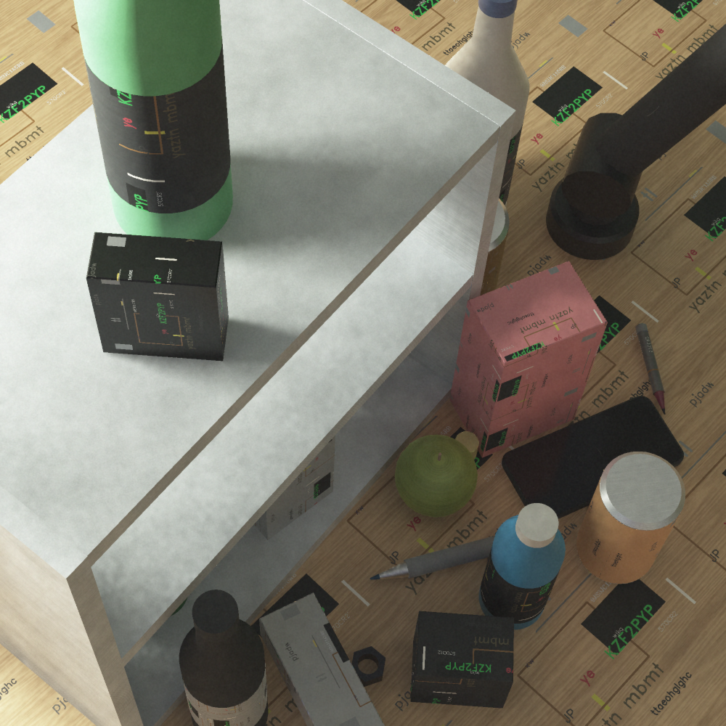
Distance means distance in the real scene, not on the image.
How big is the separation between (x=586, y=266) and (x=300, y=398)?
0.410 meters

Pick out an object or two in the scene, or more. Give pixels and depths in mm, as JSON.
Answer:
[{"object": "pen", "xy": [651, 364], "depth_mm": 1345}, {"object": "can", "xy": [630, 517], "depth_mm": 1151}]

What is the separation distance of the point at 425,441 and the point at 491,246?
17.5cm

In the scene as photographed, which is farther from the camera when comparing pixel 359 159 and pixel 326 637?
pixel 326 637

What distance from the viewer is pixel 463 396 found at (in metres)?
1.290

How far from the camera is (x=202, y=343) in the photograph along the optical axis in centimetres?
89.0

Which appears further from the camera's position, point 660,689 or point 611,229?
point 611,229

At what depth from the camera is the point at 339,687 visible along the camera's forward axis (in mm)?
1164

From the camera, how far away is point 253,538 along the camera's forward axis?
1245 millimetres

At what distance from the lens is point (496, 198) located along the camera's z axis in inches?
42.96

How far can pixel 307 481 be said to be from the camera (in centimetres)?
120.7

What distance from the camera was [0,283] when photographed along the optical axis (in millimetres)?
929

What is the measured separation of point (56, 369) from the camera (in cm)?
90.1

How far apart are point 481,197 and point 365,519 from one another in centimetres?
32.8

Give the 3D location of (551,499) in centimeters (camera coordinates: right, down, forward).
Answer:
(15.9, 11.5, 128.1)

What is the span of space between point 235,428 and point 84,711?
0.263 metres

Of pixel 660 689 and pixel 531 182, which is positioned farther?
pixel 531 182

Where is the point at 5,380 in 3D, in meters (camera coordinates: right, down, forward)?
(-0.211, 0.010, 0.897)
